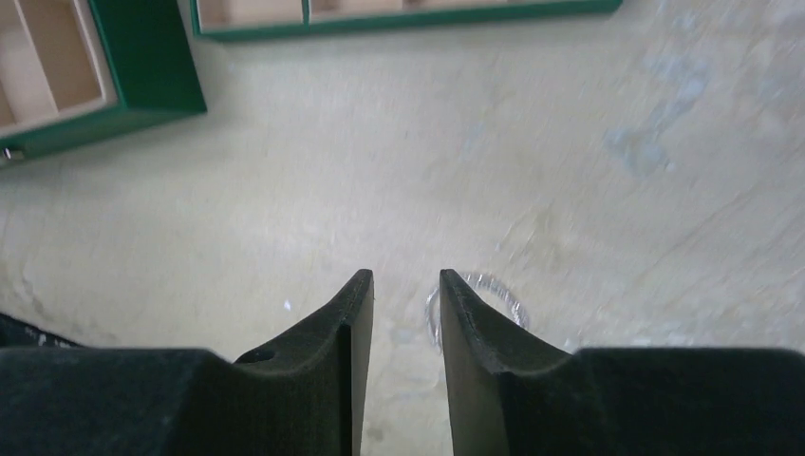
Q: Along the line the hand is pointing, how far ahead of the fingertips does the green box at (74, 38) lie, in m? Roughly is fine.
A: The green box at (74, 38) is 0.17 m ahead.
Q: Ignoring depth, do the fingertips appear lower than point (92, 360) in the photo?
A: No.
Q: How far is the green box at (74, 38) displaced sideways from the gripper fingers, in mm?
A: Estimate: 207 mm to the left.
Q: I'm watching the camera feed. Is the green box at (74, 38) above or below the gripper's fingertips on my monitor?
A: In the picture, the green box at (74, 38) is above the gripper's fingertips.
